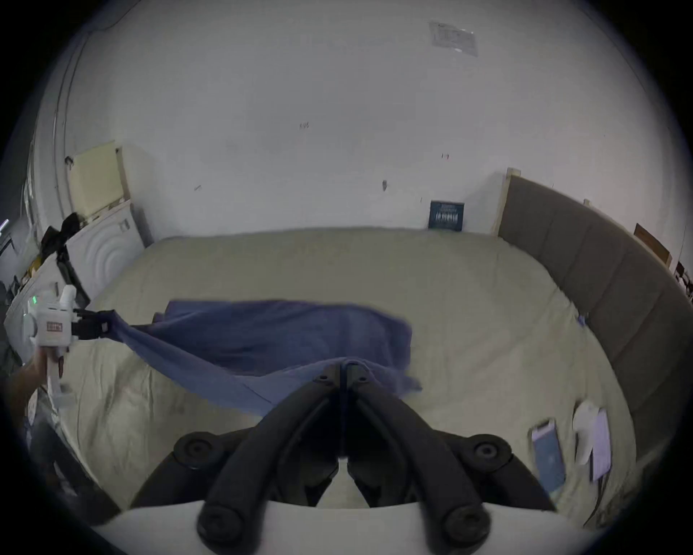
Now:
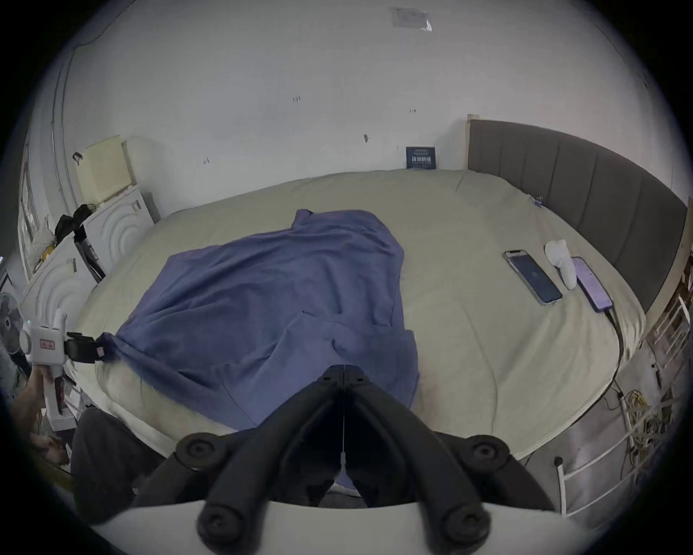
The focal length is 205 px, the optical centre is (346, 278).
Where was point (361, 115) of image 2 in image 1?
[383, 156]
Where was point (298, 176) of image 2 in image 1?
[299, 222]
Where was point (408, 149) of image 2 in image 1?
[433, 203]
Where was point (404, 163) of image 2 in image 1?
[426, 220]
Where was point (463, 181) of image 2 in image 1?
[499, 269]
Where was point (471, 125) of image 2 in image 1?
[510, 183]
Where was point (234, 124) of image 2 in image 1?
[231, 149]
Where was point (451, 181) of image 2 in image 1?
[484, 269]
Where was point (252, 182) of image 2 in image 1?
[247, 221]
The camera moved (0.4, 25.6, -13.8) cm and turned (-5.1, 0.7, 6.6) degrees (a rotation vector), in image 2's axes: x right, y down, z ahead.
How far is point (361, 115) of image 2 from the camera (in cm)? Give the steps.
Match in image 1: (383, 156)
Lens distortion: too large to triangulate
Estimated depth ≈ 85.8 cm
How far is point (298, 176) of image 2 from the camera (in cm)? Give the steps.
Match in image 1: (299, 222)
Lens distortion: too large to triangulate
Estimated depth ≈ 106.8 cm
